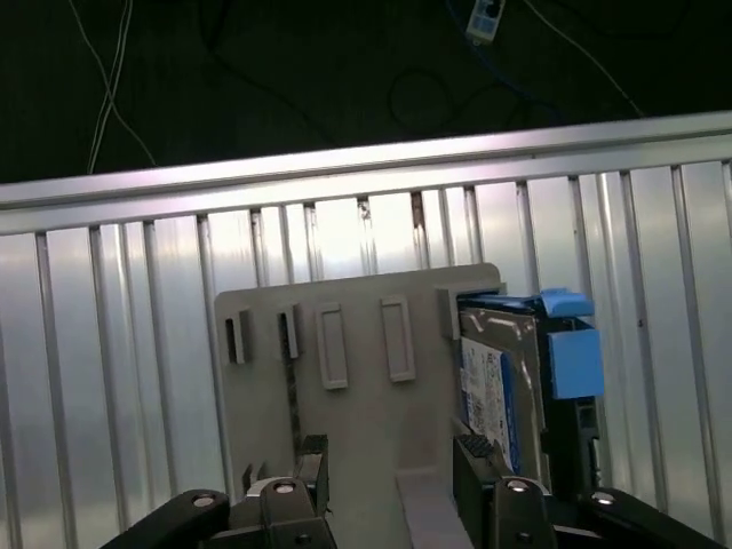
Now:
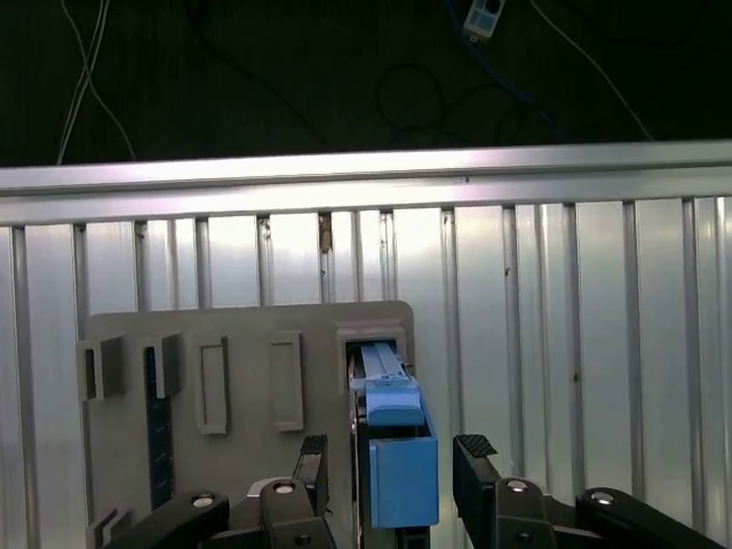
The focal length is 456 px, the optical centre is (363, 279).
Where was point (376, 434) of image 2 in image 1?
[551, 328]
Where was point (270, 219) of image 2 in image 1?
[368, 200]
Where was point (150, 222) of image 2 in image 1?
[263, 209]
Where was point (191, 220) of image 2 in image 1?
[300, 205]
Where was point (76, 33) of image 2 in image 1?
[97, 60]
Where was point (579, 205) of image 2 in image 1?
[633, 172]
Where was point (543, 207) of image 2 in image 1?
[603, 176]
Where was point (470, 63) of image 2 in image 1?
[475, 65]
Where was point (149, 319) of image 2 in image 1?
[272, 293]
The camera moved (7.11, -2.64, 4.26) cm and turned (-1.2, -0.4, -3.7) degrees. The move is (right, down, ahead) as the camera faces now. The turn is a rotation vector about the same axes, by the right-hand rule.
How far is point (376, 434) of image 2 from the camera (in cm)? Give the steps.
In image 1: (551, 328)
Lens distortion: small
With the camera's turn undone = (551, 328) rotated by (1.2, 0.4, 3.7) degrees = (551, 331)
Parallax in x = 551 - 376 = 175 px
Pixels from centre = 551 - 363 = 188 px
Depth = (focal length · move right - pixels from centre · move ahead) / parallax = (456 · 7.11 - 188 · 4.26) / 175 = (3242.16 - 800.88) / 175 = 2441.28 / 175 = 14.0 cm
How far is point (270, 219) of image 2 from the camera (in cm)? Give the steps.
In image 1: (368, 200)
Lens distortion: small
With the camera's turn undone = (368, 200) rotated by (1.2, 0.4, 3.7) degrees = (377, 191)
Parallax in x = 377 - 270 = 107 px
Pixels from centre = 377 - 363 = 14 px
Depth = (focal length · move right - pixels from centre · move ahead) / parallax = (456 · 7.11 - 14 · 4.26) / 107 = (3242.16 - 59.64) / 107 = 3182.52 / 107 = 29.7 cm
